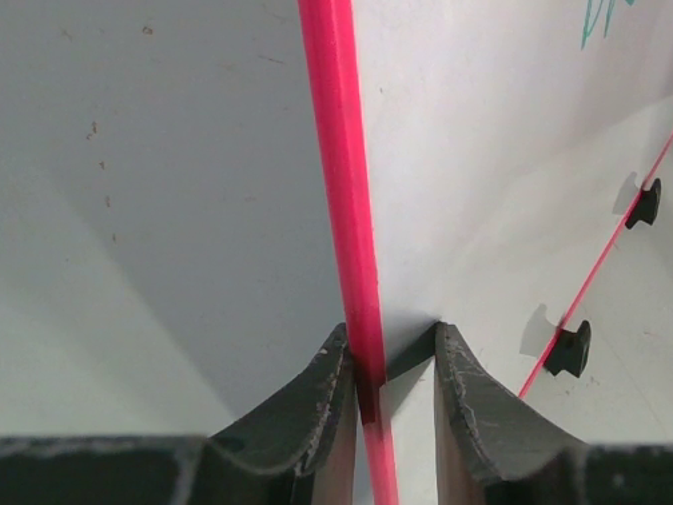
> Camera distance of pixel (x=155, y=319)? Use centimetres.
22.2 centimetres from the camera.
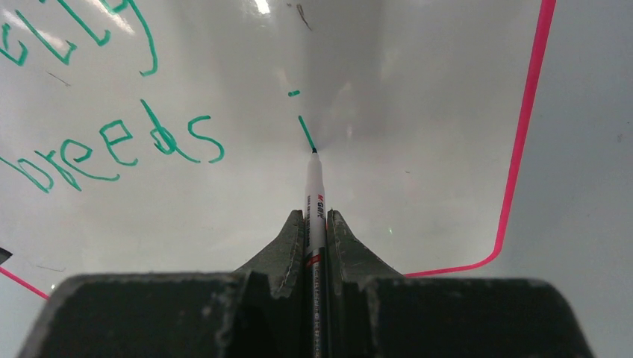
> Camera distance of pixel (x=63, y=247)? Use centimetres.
25.9 centimetres from the camera.
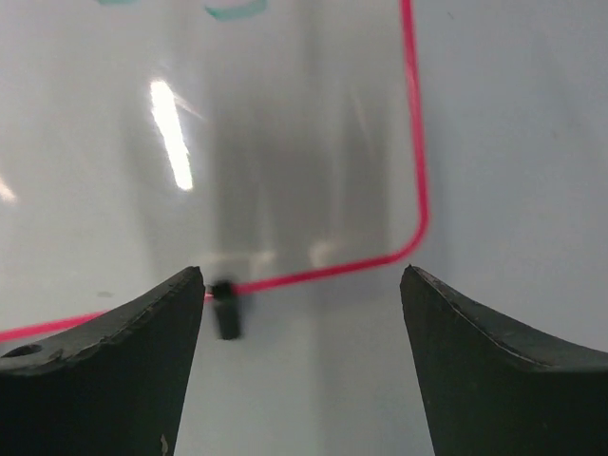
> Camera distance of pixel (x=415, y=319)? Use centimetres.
12.8 centimetres from the camera.
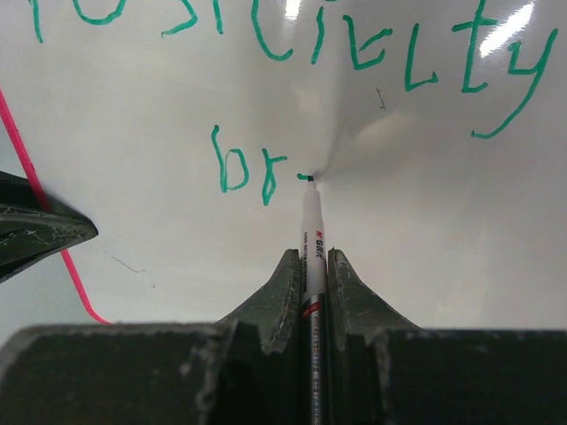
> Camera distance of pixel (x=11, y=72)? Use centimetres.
18.7 centimetres from the camera.
